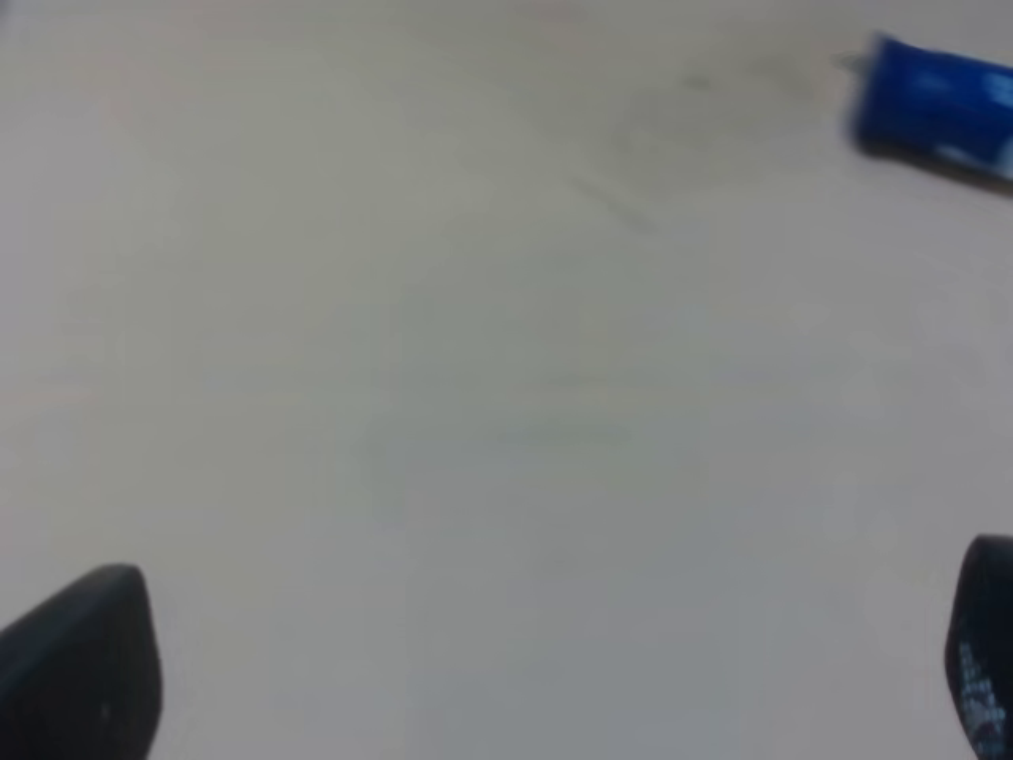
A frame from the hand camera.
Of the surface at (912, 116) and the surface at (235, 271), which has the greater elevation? surface at (912, 116)
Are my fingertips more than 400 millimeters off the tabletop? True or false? false
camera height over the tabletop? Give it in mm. 343
